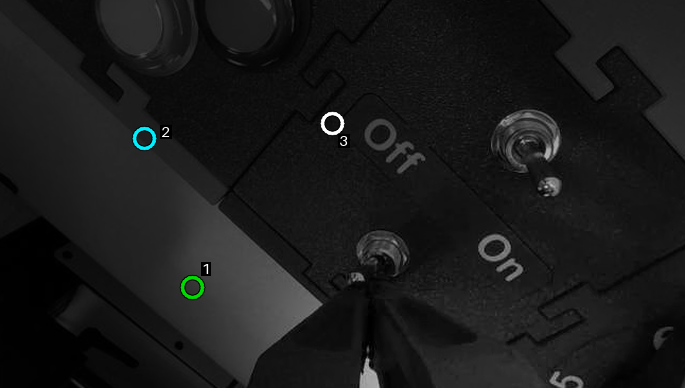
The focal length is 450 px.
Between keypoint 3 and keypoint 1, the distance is 20.2 cm.
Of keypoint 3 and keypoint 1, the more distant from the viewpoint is keypoint 1.
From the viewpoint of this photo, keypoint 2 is 14.9 cm away.
